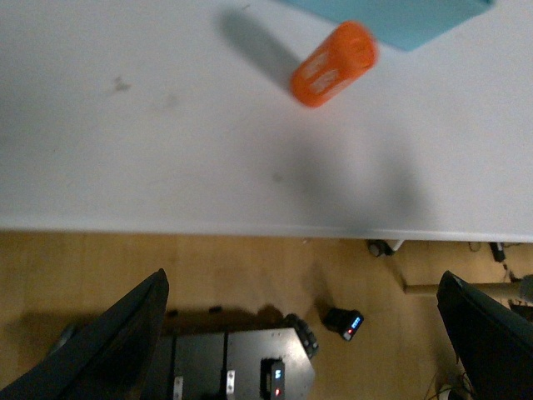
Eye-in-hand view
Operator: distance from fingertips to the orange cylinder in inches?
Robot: The orange cylinder sits 9 inches from the gripper's fingertips.
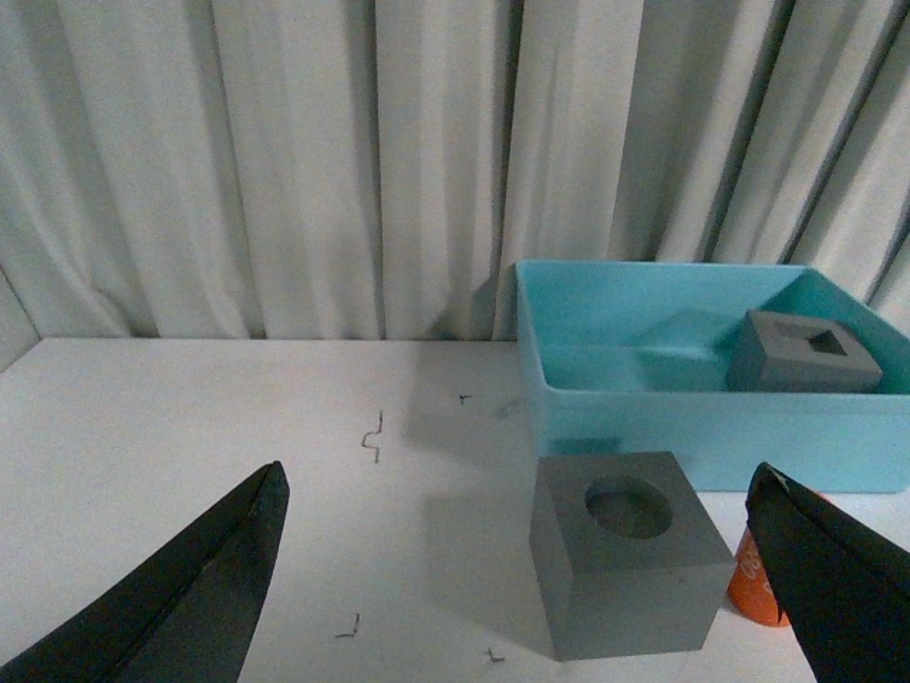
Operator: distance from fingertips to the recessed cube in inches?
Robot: The recessed cube sits 9 inches from the gripper's fingertips.
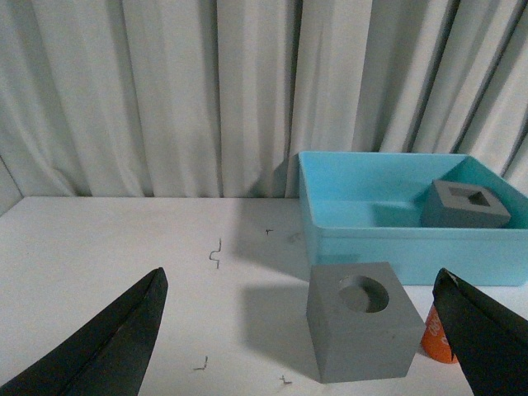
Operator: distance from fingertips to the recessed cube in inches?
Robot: The recessed cube sits 9 inches from the gripper's fingertips.
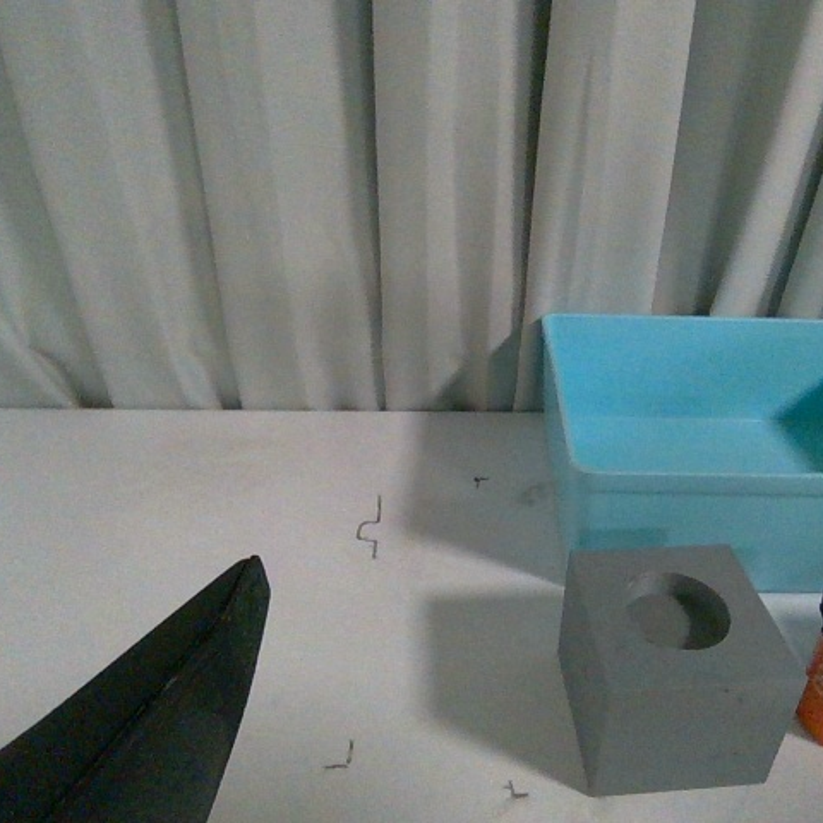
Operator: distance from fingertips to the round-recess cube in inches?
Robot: The round-recess cube sits 9 inches from the gripper's fingertips.
